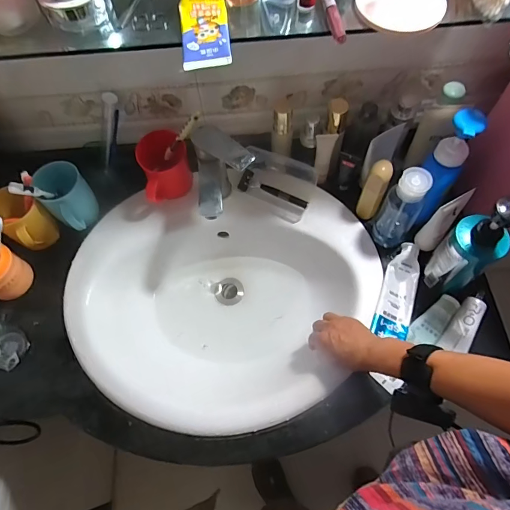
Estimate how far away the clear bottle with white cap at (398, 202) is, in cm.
61.2
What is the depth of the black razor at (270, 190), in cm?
71.3
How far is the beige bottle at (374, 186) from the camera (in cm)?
65.1
